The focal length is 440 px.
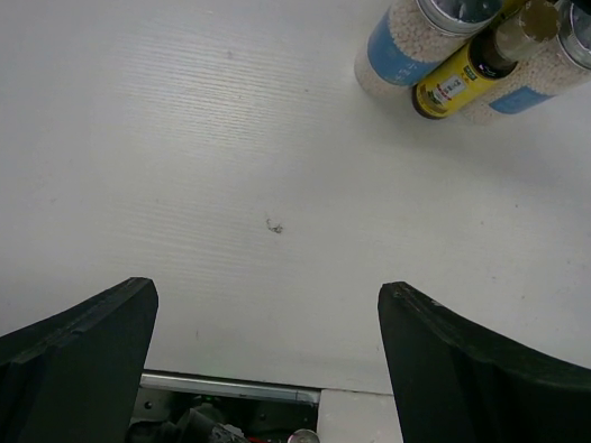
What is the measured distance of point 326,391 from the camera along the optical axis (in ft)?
1.288

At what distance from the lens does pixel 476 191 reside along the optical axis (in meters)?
0.419

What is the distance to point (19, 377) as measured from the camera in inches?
2.68

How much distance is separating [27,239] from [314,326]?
259 mm

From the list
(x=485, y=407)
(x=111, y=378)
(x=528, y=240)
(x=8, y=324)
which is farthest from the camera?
(x=528, y=240)

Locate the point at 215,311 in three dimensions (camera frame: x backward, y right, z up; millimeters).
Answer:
(-382, -71, -79)

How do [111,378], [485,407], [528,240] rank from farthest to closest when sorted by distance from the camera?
[528,240], [111,378], [485,407]

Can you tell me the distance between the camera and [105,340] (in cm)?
10.2

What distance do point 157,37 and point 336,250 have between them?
24.6 centimetres

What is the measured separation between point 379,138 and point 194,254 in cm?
19.7

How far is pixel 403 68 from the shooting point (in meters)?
0.333

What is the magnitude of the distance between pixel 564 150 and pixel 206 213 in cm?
34.9

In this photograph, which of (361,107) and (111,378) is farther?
(361,107)

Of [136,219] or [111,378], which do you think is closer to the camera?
[111,378]

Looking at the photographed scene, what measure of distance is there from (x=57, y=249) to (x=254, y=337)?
185mm

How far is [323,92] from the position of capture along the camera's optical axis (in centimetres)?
40.3

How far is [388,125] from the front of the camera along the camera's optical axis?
410mm

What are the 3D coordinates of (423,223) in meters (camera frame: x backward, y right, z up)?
(-0.410, 0.118, -0.002)

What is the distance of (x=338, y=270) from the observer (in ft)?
1.305

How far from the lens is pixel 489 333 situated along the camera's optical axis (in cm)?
9.7

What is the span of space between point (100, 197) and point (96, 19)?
0.155 meters

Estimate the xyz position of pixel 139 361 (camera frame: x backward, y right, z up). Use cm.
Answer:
(-13.0, -4.7, -4.3)
